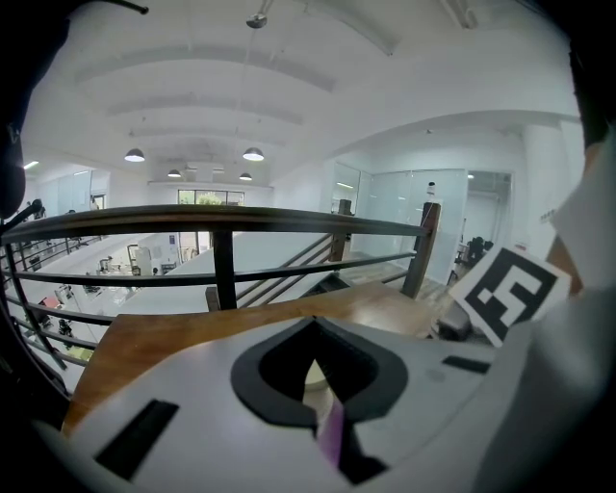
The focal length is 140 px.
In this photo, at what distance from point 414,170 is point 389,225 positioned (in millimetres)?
3291

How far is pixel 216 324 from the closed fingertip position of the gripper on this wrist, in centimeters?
34.8

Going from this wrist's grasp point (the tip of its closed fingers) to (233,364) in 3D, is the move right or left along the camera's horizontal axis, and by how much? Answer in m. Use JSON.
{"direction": "left", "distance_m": 0.040}

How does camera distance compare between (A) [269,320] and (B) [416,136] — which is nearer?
(A) [269,320]

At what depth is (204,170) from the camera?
438.5 centimetres

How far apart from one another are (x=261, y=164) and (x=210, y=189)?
2183 millimetres

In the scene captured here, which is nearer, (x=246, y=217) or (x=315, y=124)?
(x=246, y=217)

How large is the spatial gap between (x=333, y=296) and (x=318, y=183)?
10.131 ft

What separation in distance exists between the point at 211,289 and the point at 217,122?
4188mm

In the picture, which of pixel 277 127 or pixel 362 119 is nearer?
pixel 362 119

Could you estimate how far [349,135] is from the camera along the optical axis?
1.986 meters

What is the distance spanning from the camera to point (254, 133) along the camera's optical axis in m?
3.476

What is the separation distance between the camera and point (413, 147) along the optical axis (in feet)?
8.317

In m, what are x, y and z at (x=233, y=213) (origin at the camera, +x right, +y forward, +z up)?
(-0.221, 0.387, 0.094)

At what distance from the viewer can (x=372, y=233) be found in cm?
71.8

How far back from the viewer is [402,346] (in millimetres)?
55

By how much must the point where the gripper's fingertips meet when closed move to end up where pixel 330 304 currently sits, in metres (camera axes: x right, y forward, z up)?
(0.062, 0.352, -0.144)

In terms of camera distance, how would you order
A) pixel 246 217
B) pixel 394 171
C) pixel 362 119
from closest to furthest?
pixel 246 217 < pixel 362 119 < pixel 394 171

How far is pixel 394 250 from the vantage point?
10.949ft

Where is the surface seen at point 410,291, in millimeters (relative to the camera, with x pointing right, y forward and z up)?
(1037, 1281, -468)

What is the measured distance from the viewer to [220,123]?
2.848 metres

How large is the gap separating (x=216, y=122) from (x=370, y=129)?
3.885 m

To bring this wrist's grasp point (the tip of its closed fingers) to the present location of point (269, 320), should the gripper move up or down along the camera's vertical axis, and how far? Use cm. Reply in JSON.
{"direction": "down", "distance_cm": 14.9}

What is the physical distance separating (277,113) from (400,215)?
3.999 m

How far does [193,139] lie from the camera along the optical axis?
10.206 feet

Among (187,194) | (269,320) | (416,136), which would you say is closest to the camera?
(269,320)

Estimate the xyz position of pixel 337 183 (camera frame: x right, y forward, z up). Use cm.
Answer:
(72.1, 355.7, 162.2)
